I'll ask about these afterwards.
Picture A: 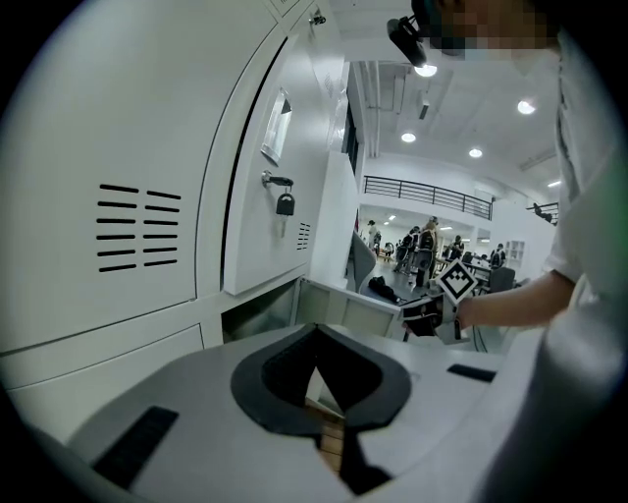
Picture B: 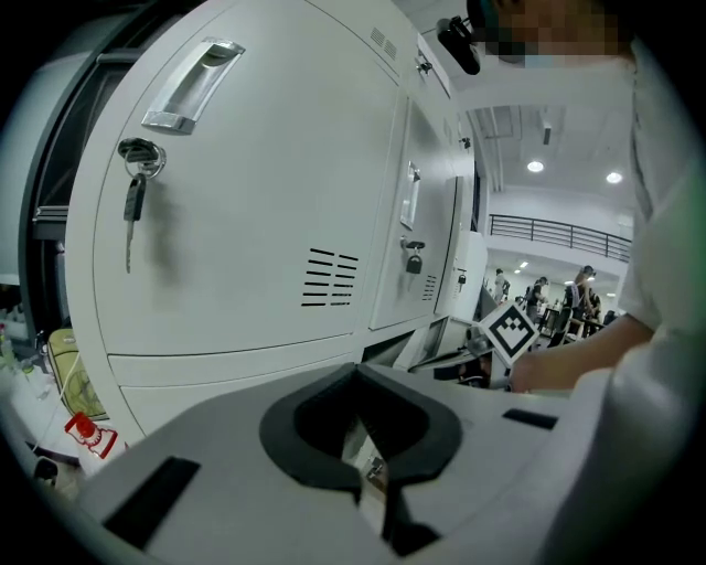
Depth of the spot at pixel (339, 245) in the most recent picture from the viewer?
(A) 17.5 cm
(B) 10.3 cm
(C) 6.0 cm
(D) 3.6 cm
A

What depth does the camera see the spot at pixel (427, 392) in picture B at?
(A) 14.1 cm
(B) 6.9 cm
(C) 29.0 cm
B

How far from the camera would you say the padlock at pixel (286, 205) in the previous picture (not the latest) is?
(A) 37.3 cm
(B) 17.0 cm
B

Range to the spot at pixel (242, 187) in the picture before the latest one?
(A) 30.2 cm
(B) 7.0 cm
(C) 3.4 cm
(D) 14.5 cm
D

